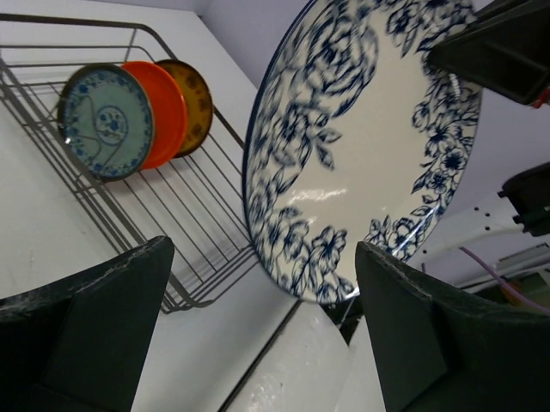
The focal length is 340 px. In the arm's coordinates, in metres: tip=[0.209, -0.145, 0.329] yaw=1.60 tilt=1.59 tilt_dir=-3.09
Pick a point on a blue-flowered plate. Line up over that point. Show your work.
Blue-flowered plate: at (106, 126)
Going straight down, the gripper lands at: (78, 384)
Gap right in the picture: about -0.089 m (as if seen from straight overhead; perspective puts the point's pixel right of the landing spot)
Gap up in the picture: about 0.282 m
Picture right, in the arm's axes = (cos(yaw), sin(yaw)) = (cos(1.60), sin(1.60)) = (-0.029, 1.000)
Picture up, in the arm's axes = (-sin(yaw), cos(yaw)) = (-1.000, -0.029)
Move = gap right * picture right + gap up * picture up = -0.089 * (-0.029, 1.000) + 0.282 * (-1.000, -0.029) = (-0.279, -0.097) m
Goal = tip + move = (0.209, -0.145) + (-0.279, -0.097) = (-0.070, -0.242) m
Length of the move = sqrt((-0.279)^2 + (-0.097)^2) = 0.295 m
Lined up already (within 0.02 m)? 0.295 >= 0.02, so no
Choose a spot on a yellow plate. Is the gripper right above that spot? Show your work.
Yellow plate: at (193, 87)
Going straight down, the gripper lands at: (78, 384)
Gap right in the picture: about -0.011 m (as if seen from straight overhead; perspective puts the point's pixel right of the landing spot)
Gap up in the picture: about 0.383 m
Picture right, in the arm's axes = (cos(yaw), sin(yaw)) = (cos(1.60), sin(1.60)) = (-0.029, 1.000)
Picture up, in the arm's axes = (-sin(yaw), cos(yaw)) = (-1.000, -0.029)
Move = gap right * picture right + gap up * picture up = -0.011 * (-0.029, 1.000) + 0.383 * (-1.000, -0.029) = (-0.383, -0.022) m
Goal = tip + move = (0.209, -0.145) + (-0.383, -0.022) = (-0.174, -0.167) m
Length of the move = sqrt((-0.383)^2 + (-0.022)^2) = 0.384 m
Lined up (within 0.02 m)? 0.384 >= 0.02, so no
